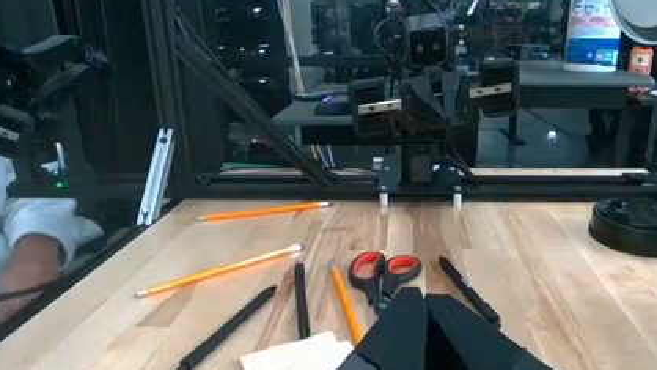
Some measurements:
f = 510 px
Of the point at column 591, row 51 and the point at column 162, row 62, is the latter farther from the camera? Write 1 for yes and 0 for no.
0
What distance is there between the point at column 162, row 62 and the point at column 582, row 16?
84.9 cm
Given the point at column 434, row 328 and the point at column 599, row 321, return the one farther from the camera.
The point at column 599, row 321
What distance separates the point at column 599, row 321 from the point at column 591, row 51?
82.6 cm
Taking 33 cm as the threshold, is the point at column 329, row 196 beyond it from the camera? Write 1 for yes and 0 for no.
1
